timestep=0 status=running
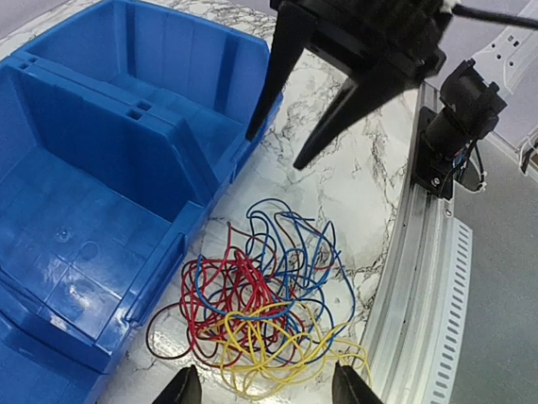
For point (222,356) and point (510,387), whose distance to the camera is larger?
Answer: point (510,387)
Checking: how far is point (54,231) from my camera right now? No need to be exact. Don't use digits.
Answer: twenty-five centimetres
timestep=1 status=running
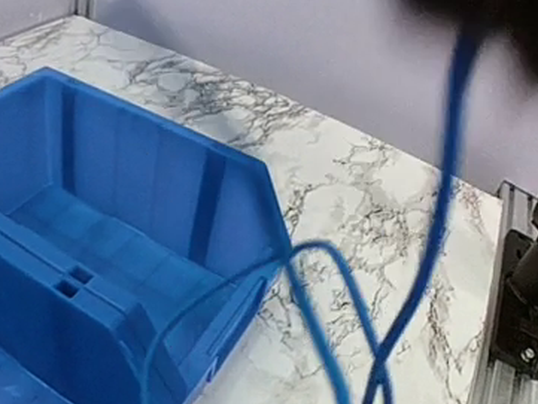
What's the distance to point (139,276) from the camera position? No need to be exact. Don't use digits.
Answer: thirty-seven centimetres
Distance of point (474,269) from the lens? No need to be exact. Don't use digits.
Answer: forty-seven centimetres
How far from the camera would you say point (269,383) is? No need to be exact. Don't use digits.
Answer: thirty-three centimetres
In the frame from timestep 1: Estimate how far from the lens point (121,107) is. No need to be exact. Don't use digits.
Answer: thirty-five centimetres
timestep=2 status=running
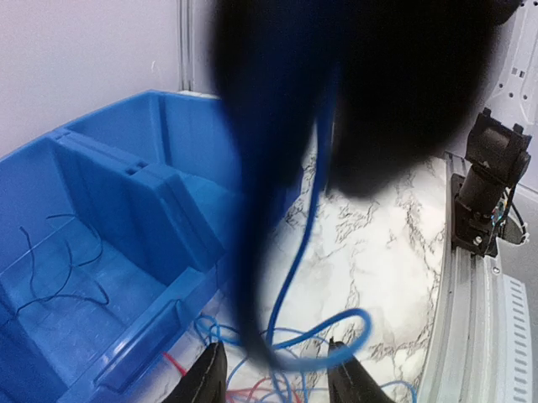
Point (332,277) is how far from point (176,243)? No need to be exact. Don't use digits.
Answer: fifteen centimetres
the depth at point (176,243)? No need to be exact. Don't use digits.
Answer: eighteen centimetres
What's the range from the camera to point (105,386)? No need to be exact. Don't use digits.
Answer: twelve centimetres
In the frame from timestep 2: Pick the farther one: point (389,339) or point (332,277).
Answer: point (332,277)
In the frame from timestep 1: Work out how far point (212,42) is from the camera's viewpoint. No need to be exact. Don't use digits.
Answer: seventy-three centimetres
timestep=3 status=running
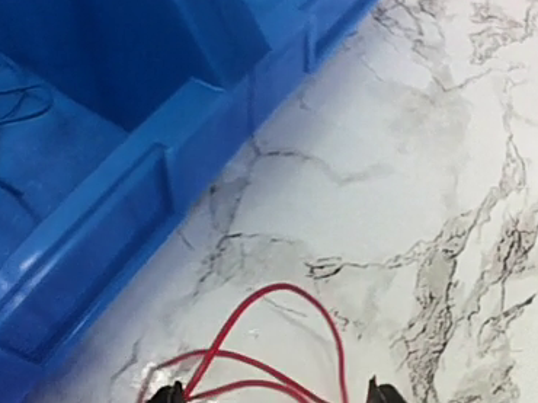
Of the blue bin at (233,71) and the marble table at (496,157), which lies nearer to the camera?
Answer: the blue bin
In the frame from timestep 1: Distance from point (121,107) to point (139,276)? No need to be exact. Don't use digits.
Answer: thirteen centimetres
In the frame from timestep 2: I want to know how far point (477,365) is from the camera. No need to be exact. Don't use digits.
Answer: eighteen centimetres
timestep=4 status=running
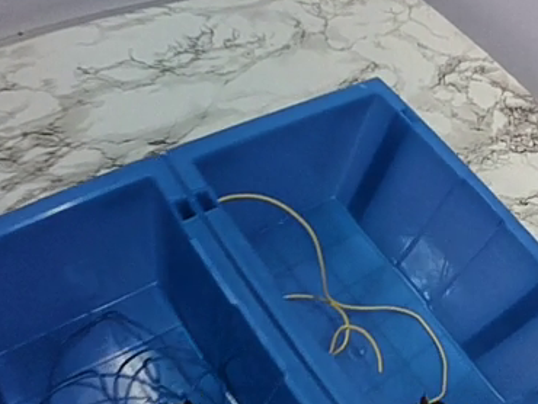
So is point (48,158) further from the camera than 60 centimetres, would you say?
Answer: no
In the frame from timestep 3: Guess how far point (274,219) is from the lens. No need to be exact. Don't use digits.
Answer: nineteen centimetres
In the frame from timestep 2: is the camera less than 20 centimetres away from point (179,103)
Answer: no
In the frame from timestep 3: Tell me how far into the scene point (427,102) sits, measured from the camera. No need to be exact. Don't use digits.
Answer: twenty-two centimetres
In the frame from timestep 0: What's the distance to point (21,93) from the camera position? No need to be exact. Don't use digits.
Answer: twenty-two centimetres
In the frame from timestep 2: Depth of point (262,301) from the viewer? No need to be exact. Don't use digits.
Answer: twenty-three centimetres
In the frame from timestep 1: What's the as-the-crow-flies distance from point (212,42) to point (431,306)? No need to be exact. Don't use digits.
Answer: fifty-one centimetres
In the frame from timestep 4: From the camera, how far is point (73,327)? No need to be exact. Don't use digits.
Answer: twenty-nine centimetres
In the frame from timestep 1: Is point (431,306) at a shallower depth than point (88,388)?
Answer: no
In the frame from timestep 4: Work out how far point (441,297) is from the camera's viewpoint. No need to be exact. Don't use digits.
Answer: thirty-two centimetres
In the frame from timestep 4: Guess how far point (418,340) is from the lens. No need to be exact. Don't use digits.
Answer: thirty-two centimetres
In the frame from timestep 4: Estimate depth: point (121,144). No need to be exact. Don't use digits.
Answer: thirty-nine centimetres
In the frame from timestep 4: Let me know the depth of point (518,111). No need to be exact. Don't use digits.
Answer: fifty centimetres
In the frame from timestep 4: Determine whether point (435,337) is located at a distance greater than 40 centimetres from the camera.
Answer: no
